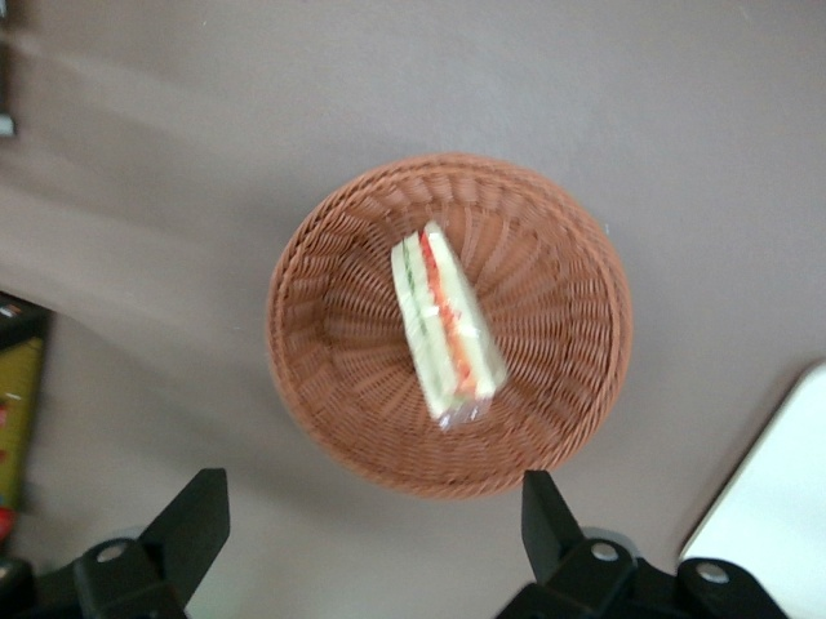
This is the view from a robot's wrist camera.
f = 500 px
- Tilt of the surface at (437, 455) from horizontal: 49 deg
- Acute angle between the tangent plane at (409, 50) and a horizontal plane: 0 deg
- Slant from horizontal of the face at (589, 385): 61 deg
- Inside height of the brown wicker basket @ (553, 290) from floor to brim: 44 mm
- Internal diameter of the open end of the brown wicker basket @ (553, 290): 275 mm
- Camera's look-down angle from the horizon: 74 deg
